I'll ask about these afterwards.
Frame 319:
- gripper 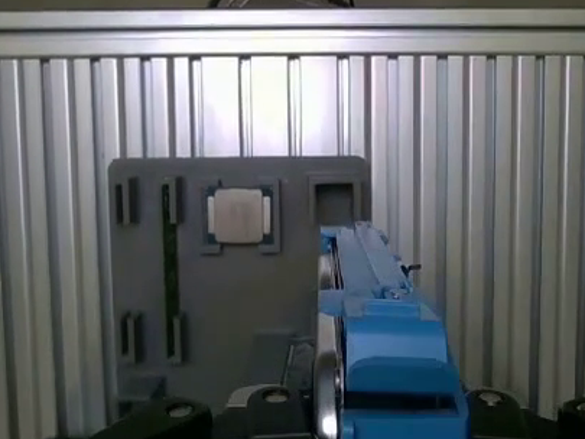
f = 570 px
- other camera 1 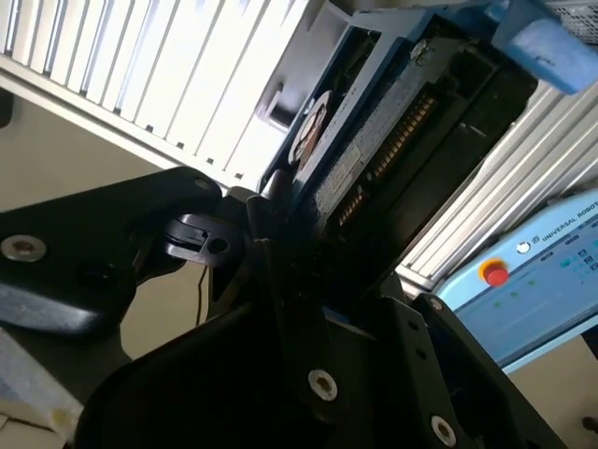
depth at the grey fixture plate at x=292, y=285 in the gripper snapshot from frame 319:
47 cm
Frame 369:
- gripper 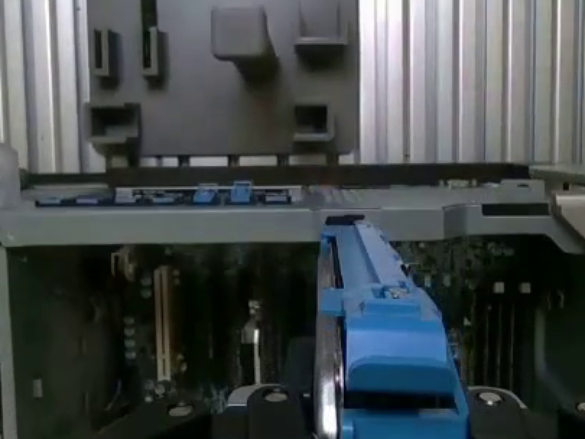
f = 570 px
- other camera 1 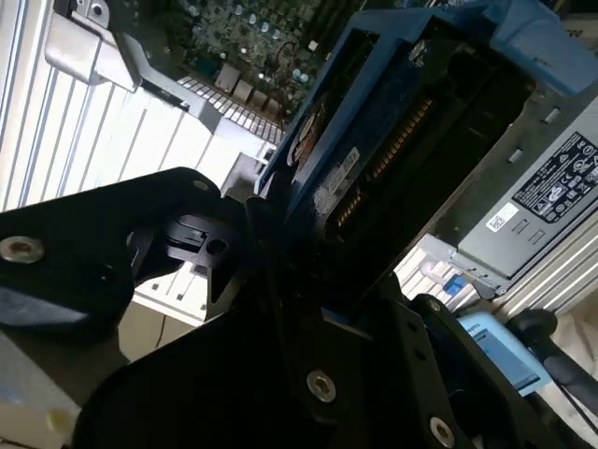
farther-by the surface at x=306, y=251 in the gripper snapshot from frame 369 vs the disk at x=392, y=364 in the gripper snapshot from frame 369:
34 cm
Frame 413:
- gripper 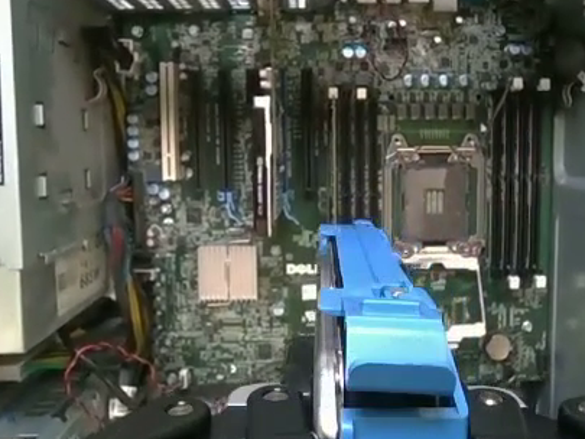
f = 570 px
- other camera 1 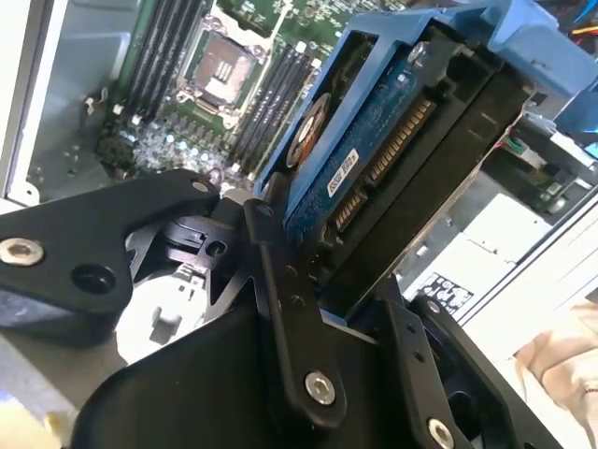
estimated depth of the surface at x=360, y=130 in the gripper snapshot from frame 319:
46 cm
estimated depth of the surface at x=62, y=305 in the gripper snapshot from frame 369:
36 cm
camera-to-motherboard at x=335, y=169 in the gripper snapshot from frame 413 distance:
42 cm
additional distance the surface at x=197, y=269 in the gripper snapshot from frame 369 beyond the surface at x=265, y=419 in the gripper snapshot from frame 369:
33 cm
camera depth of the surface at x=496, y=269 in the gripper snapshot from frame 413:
43 cm
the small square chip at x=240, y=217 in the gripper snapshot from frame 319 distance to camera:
45 cm
